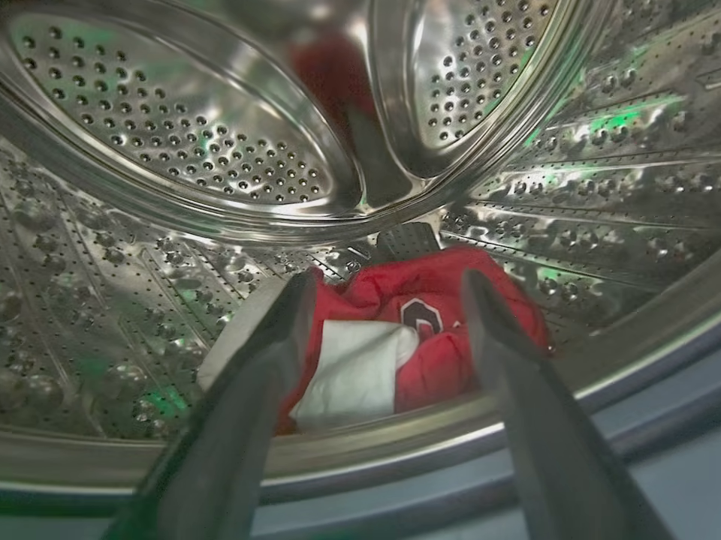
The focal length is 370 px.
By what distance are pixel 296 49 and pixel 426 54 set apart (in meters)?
0.121

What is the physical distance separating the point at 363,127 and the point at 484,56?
0.139 m

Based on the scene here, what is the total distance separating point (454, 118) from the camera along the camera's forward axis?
38.8cm

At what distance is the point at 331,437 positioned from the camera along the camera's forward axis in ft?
0.633

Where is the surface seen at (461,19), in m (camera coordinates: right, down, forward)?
(0.093, -0.233, 0.326)

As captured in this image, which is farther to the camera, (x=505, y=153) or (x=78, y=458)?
(x=505, y=153)

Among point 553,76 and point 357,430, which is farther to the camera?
point 553,76

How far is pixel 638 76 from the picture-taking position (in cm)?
28.0

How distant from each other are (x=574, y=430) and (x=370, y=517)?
14.2cm

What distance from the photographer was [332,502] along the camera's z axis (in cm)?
17.3

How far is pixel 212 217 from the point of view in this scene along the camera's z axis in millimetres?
373

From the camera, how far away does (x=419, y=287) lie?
29.8 centimetres

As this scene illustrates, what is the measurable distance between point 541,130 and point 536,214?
10.1 cm

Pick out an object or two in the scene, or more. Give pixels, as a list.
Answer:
- steel drum (179,135)

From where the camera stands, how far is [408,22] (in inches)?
12.80

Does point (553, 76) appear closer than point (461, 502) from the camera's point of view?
No

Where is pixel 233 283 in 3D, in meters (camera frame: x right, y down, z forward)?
(-0.114, 0.012, 0.348)

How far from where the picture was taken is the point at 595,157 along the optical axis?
0.303m
